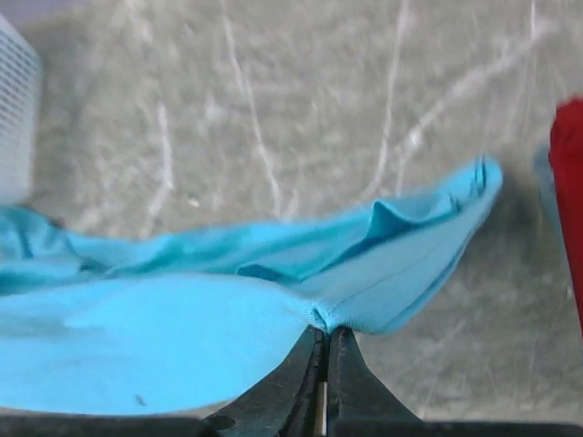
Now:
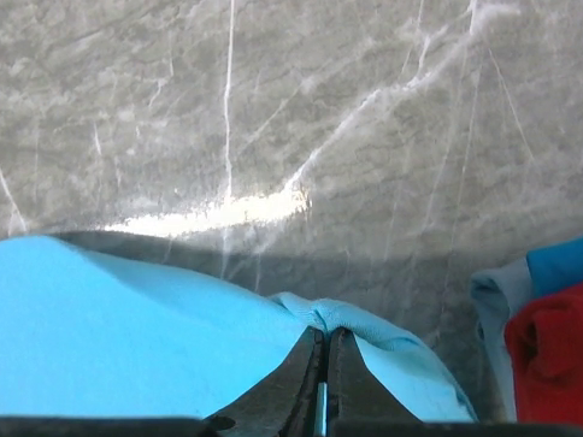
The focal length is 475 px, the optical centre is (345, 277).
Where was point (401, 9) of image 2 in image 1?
[492, 30]
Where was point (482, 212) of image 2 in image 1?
[538, 131]
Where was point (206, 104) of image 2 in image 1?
[379, 81]
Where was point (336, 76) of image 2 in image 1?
[454, 64]
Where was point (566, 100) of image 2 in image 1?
out of view
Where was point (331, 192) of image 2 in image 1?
[448, 124]
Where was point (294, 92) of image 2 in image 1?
[430, 73]
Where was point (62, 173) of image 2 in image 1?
[291, 121]
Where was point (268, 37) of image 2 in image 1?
[417, 47]
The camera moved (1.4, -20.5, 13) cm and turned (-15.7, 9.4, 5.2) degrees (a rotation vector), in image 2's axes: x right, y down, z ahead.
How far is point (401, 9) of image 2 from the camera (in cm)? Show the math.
Match in image 1: (492, 30)
Lens distortion: small
Corrected for the turn = (492, 30) rotated by (15.7, -9.4, -5.2) degrees = (399, -166)
Shift in y = -166 - 9 = -175 px
Pixels from centre = -166 - 277 = -443 px
Depth = (focal length × move down - pixels from centre × move ahead) / shift = (475 × (-20.5) - (-443) × 13) / (-175) = (-9737.5 - (-5759)) / (-175) = -3978.5 / (-175) = 22.7 cm
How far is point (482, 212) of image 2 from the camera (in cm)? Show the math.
Match in image 1: (538, 131)
Lens distortion: small
Corrected for the turn = (538, 131) rotated by (15.7, -9.4, -5.2) degrees = (450, -32)
Shift in y = -32 - 212 = -244 px
Pixels from centre = -32 - 277 = -309 px
Depth = (focal length × move down - pixels from centre × move ahead) / shift = (475 × (-20.5) - (-309) × 13) / (-244) = (-9737.5 - (-4017)) / (-244) = -5720.5 / (-244) = 23.4 cm
